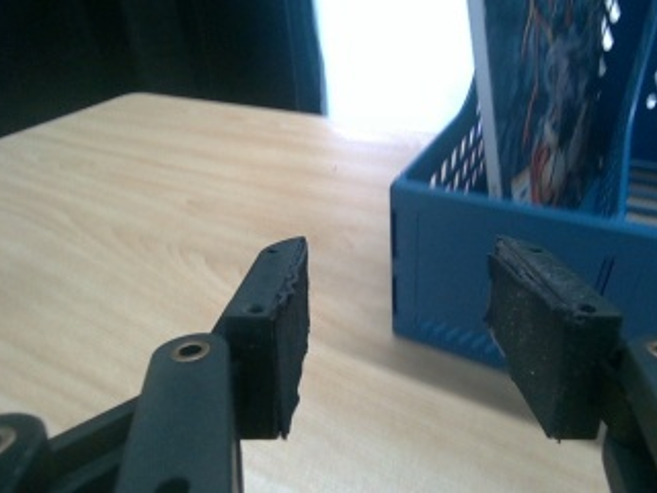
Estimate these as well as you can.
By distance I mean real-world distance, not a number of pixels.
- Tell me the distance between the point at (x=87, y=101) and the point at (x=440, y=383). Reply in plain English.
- That's roughly 1.463 meters.
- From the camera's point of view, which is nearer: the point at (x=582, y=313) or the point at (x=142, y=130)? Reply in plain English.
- Should be the point at (x=582, y=313).
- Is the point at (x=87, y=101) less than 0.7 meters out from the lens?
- No
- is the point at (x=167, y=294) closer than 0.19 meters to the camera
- No
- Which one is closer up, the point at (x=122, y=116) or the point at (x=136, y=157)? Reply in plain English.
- The point at (x=136, y=157) is in front.
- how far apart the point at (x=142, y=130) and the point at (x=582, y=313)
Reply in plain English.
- I get 0.550 meters.
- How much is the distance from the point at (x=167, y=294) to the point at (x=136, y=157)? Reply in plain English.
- approx 0.243 meters
